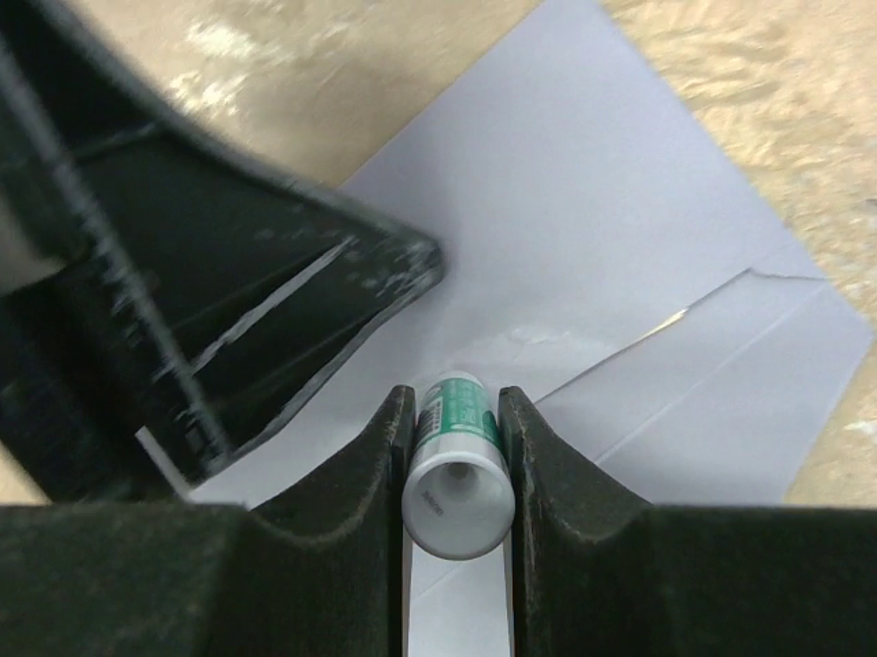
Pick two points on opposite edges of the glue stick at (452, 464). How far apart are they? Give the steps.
Physical span ≈ 1.8 cm
Endpoints: (413, 457), (508, 476)
Span in the image = √((508 - 413)² + (476 - 457)²) = 97 px
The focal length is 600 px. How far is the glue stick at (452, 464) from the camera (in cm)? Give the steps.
Depth = focal length × physical span / span in the image = 600 × 1.8 / 97 = 11.1 cm
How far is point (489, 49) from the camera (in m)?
0.168
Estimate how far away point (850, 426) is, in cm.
16.7
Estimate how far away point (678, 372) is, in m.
0.170
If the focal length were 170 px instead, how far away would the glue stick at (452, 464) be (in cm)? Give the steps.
Depth = focal length × physical span / span in the image = 170 × 1.8 / 97 = 3.2 cm
